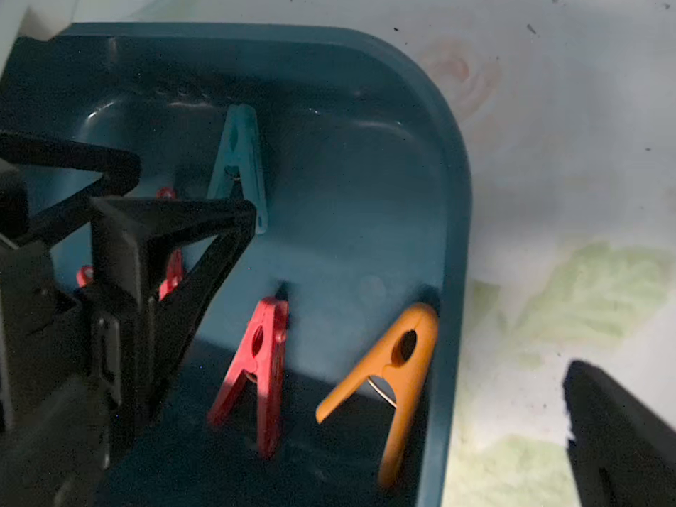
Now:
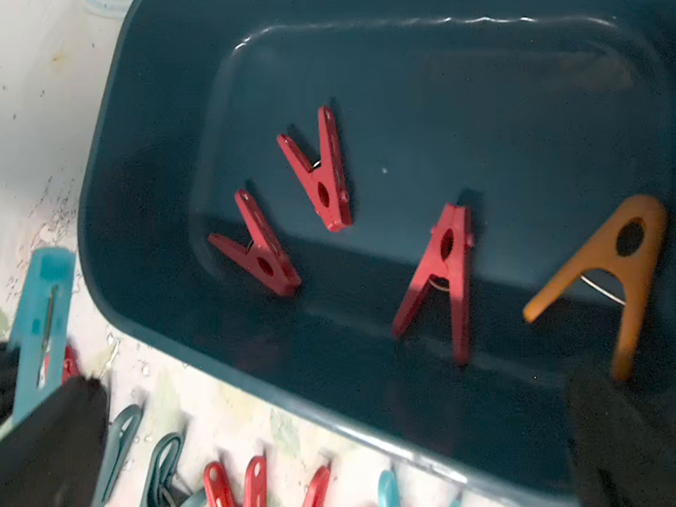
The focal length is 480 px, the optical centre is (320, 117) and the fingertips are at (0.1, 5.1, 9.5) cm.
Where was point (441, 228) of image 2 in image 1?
[254, 324]
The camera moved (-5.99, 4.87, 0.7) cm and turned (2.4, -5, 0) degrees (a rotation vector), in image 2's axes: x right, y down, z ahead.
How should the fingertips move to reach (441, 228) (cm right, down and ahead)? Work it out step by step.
Match in image 1: (254, 324)
Lens distortion: small
Corrected for the turn = (254, 324) rotated by (-2.4, 5, 0) degrees = (295, 346)
Parallax in x = 295 - 441 = -146 px
Pixels from centre = 295 - 320 = -25 px
Depth = (focal length * move right - pixels from centre * move ahead) / parallax = (480 * (-5.99) - (-25) * 0.7) / (-146) = (-2875.2 - (-17.5)) / (-146) = -2857.7 / (-146) = 19.6 cm
Right of the camera: about 4.9 cm
Down from the camera: about 4.2 cm
Offset = (right, down, depth) - fingertips = (4.9, 4.2, 19.6) - (0.1, 5.1, 9.5) = (4.8, -0.9, 10.1) cm
Between the fingers? no
